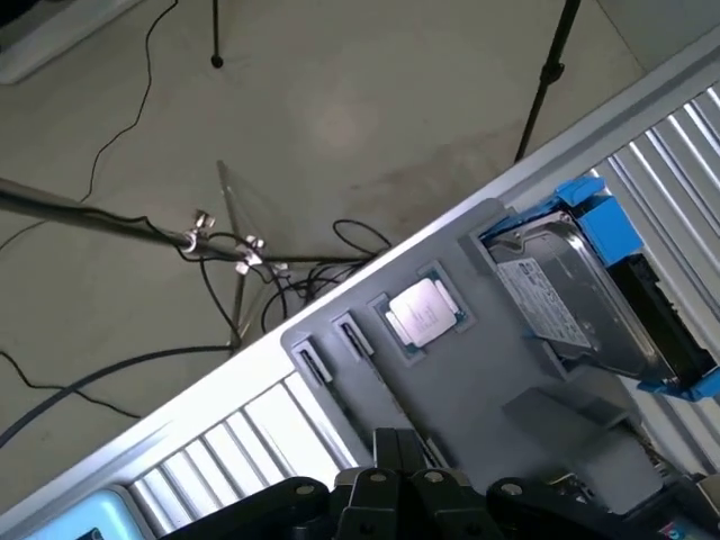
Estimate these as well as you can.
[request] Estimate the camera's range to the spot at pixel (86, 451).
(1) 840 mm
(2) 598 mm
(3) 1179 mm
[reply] (3) 1179 mm
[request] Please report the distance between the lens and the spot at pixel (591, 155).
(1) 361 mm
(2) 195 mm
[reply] (1) 361 mm
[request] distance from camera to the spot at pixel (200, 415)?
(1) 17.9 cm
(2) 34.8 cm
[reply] (2) 34.8 cm
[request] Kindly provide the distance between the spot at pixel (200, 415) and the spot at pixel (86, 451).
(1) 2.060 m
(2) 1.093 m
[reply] (2) 1.093 m
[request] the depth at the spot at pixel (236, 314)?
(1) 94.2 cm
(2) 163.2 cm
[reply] (1) 94.2 cm
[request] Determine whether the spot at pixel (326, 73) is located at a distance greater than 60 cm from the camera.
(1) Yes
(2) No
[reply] (1) Yes
